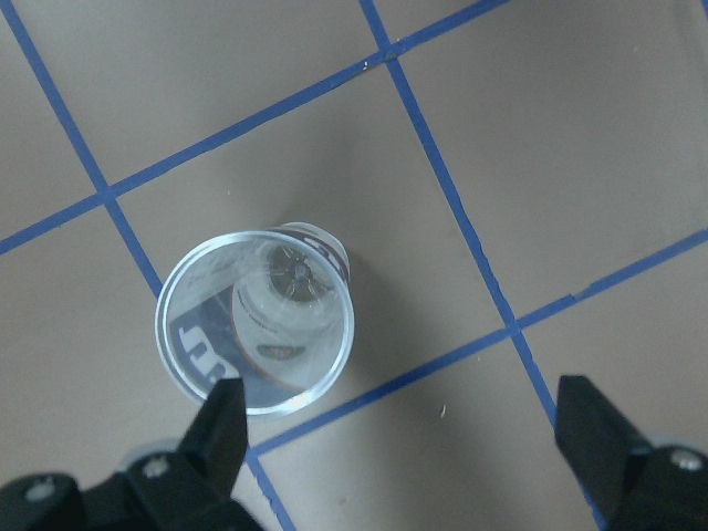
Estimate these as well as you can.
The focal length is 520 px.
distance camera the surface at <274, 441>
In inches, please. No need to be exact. about 17 in
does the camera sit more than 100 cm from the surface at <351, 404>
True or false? false
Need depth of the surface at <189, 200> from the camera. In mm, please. about 402 mm
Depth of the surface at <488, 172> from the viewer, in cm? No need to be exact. about 41 cm
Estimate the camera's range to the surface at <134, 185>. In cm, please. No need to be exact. about 40 cm
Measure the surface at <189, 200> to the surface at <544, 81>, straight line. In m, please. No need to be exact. about 0.29 m
